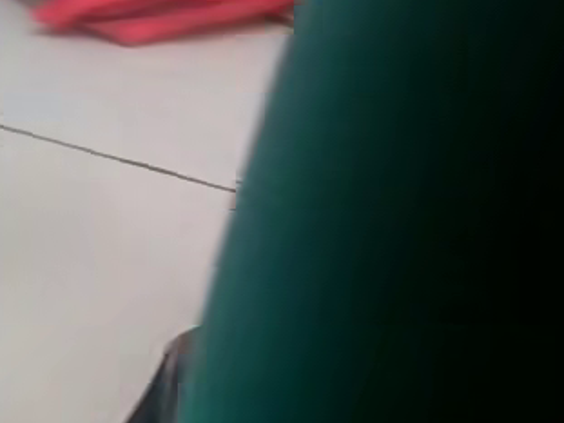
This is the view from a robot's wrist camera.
need distance pixel column 383, row 305 to pixel column 254, row 275
Use cm. No need to be exact.
1 cm
the depth at pixel column 321, row 213 in cm? No need to be exact.
5 cm
Depth to pixel column 254, row 275, please. Use cm. No need to be exact.
5 cm
Looking at this photo, what's the depth of pixel column 387, row 391 in cm? No need to be exact.
5 cm
